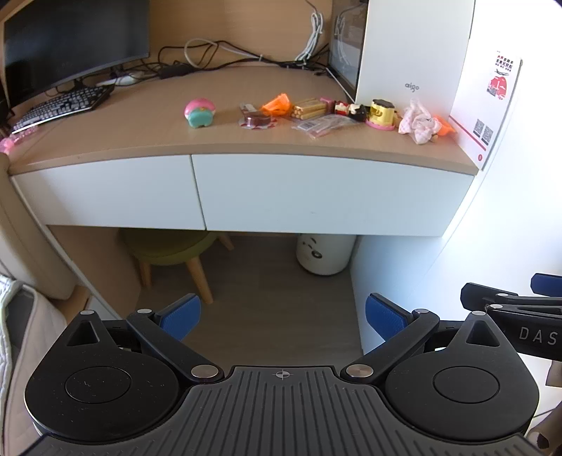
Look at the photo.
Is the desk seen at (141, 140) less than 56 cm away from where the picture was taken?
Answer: Yes
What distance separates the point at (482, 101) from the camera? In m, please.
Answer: Around 0.321 m
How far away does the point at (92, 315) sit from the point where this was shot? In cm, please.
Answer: Around 8.1 cm
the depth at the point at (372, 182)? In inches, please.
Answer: Around 15.7 in
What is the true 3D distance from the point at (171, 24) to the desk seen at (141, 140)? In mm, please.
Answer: Around 595 mm
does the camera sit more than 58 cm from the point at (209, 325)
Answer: Yes
